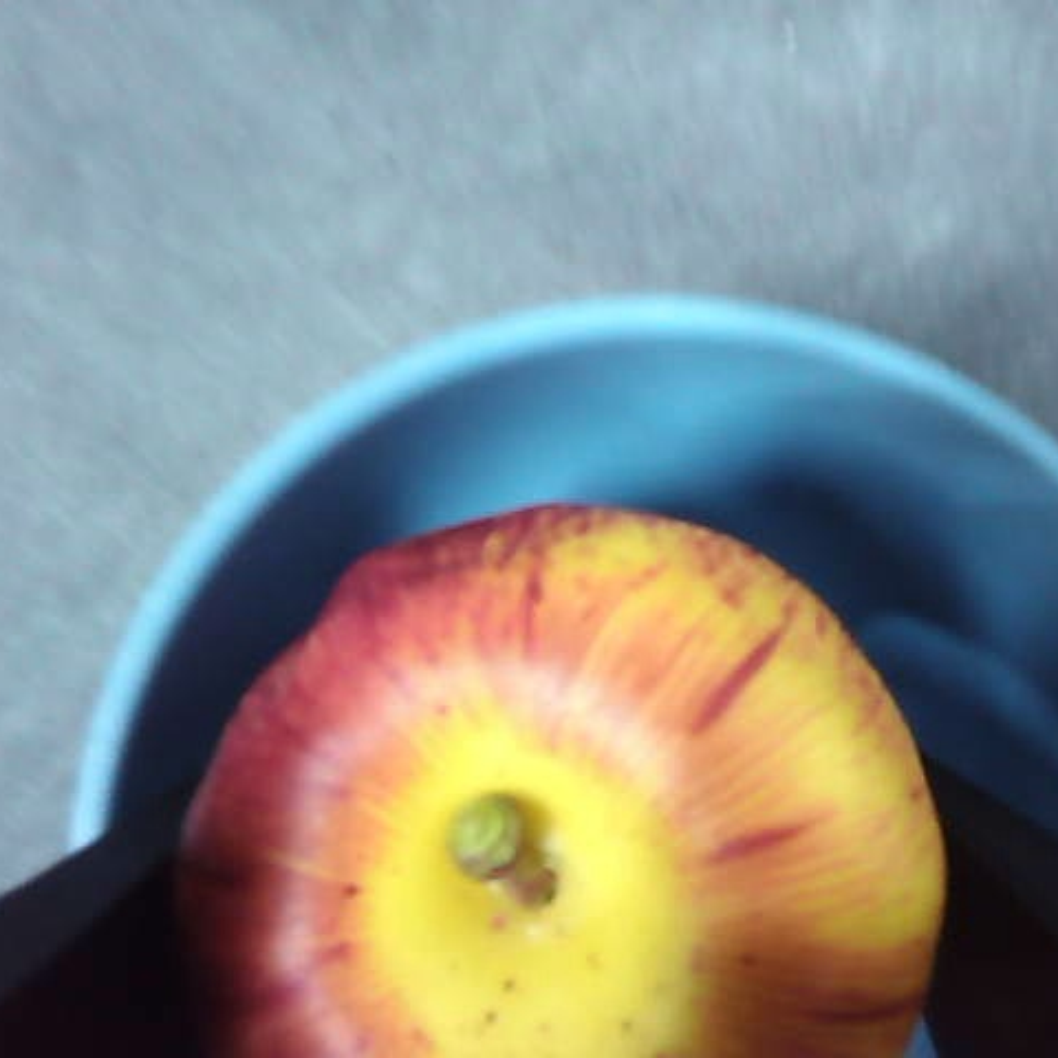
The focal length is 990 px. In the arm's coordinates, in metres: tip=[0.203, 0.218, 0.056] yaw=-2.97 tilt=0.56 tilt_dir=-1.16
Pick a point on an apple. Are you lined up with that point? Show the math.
Apple: pixel (574, 792)
Spot straight below the gripper: (576, 764)
Gap right in the image: about 0.005 m
Gap up in the image: about 0.001 m
Image right, in the arm's axes = (cos(yaw), sin(yaw)) = (cos(-2.97), sin(-2.97)) = (-0.985, -0.171)
Image up, in the arm's axes = (-sin(yaw), cos(yaw)) = (0.171, -0.985)
Move = gap right * image right + gap up * image up = 0.005 * (-0.985, -0.171) + 0.001 * (0.171, -0.985) = (-0.005, -0.002) m
Goal = tip + move = (0.203, 0.218) + (-0.005, -0.002) = (0.198, 0.216) m
Length of the move = sqrt((-0.005)^2 + (-0.002)^2) = 0.005 m
Lined up (within 0.02 m)? 0.005 < 0.02, so yes
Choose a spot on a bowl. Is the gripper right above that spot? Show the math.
Bowl: pixel (1039, 640)
Spot straight below the gripper: (576, 764)
Gap right in the image: about 0.054 m
Gap up in the image: about 0.015 m
Image right, in the arm's axes = (cos(yaw), sin(yaw)) = (cos(-2.97), sin(-2.97)) = (-0.985, -0.171)
Image up, in the arm's axes = (-sin(yaw), cos(yaw)) = (0.171, -0.985)
Move = gap right * image right + gap up * image up = 0.054 * (-0.985, -0.171) + 0.015 * (0.171, -0.985) = (-0.051, -0.024) m
Goal = tip + move = (0.203, 0.218) + (-0.051, -0.024) = (0.152, 0.194) m
Length of the move = sqrt((-0.051)^2 + (-0.024)^2) = 0.056 m
Lined up (within 0.02 m)? 0.056 >= 0.02, so no
